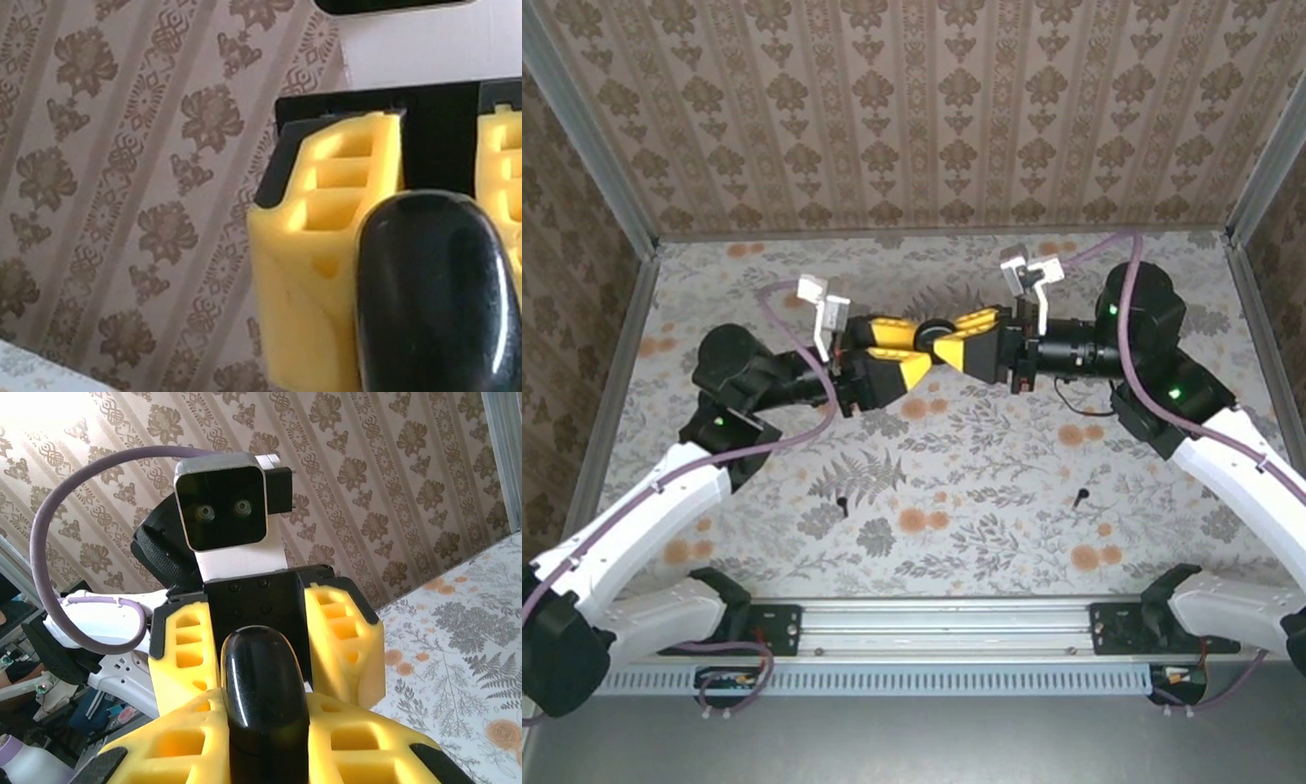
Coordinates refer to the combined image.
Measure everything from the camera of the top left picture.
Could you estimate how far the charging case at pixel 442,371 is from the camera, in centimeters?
The camera is 7 cm from the charging case at pixel 442,371.
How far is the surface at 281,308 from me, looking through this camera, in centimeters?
Depth: 11 cm.
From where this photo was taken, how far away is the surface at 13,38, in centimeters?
The surface at 13,38 sits about 76 cm away.
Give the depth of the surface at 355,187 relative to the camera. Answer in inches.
That's 5 in.
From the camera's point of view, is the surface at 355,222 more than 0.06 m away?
Yes
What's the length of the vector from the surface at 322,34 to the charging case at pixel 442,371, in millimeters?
Straight line: 651 mm.
